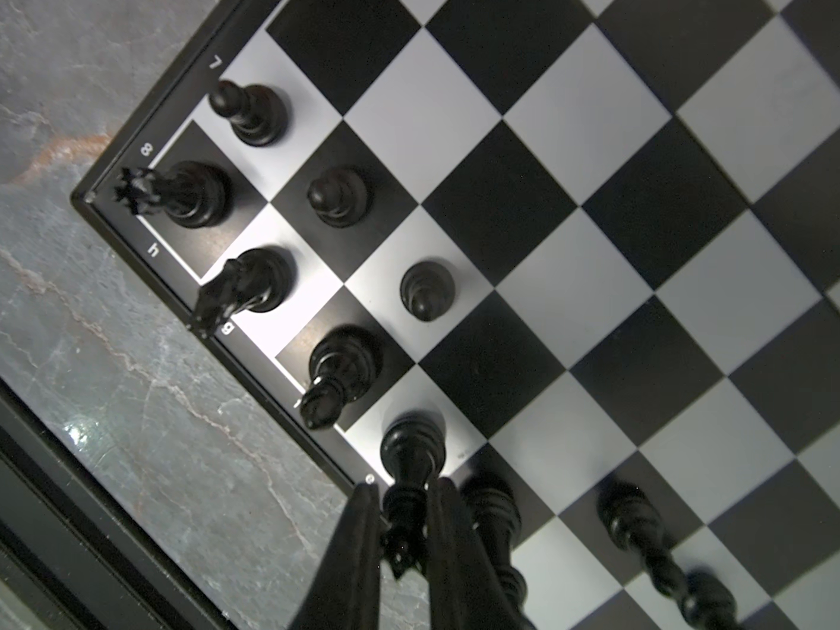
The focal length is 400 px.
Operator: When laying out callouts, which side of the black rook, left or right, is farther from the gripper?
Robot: Left.
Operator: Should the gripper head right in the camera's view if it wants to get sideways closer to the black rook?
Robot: No.
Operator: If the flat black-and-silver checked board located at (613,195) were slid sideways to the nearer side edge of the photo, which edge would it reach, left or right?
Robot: Right.
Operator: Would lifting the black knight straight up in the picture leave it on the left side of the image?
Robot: Yes.
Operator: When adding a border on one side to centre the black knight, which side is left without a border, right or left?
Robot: Right.
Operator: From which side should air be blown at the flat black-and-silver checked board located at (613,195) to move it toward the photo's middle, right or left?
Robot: Right.
